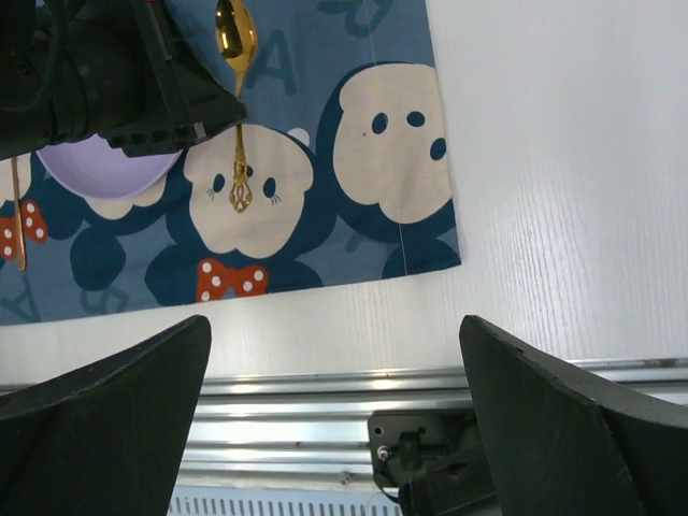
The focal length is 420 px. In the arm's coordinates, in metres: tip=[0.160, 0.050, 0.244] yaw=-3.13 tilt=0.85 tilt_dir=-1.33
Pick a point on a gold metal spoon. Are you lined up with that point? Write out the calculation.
Gold metal spoon: at (234, 29)
Where the gripper would land if lowered vertically: (402, 272)
Gap right in the image ≈ -0.123 m
Gap up in the image ≈ 0.187 m
Image right, in the arm's axes = (cos(yaw), sin(yaw)) = (cos(-3.13), sin(-3.13)) = (-1.000, -0.012)
Image up, in the arm's axes = (-sin(yaw), cos(yaw)) = (0.012, -1.000)
Move = gap right · image right + gap up · image up = -0.123 · (-1.000, -0.012) + 0.187 · (0.012, -1.000) = (0.125, -0.186) m
Goal = tip + move = (0.160, 0.050) + (0.125, -0.186) = (0.285, -0.136) m
Distance to move = √(0.125² + (-0.186)²) = 0.224 m
Lined up (within 0.02 m)? 0.224 ≥ 0.02, so no
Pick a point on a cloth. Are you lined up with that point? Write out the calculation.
Cloth: at (345, 139)
Where the gripper would land if lowered vertically: (402, 272)
Gap right in the image ≈ -0.054 m
Gap up in the image ≈ 0.120 m
Image right, in the arm's axes = (cos(yaw), sin(yaw)) = (cos(-3.13), sin(-3.13)) = (-1.000, -0.012)
Image up, in the arm's axes = (-sin(yaw), cos(yaw)) = (0.012, -1.000)
Move = gap right · image right + gap up · image up = -0.054 · (-1.000, -0.012) + 0.120 · (0.012, -1.000) = (0.055, -0.119) m
Goal = tip + move = (0.160, 0.050) + (0.055, -0.119) = (0.215, -0.069) m
Distance to move = √(0.055² + (-0.119)²) = 0.131 m
Lined up (within 0.02 m)? 0.131 ≥ 0.02, so no
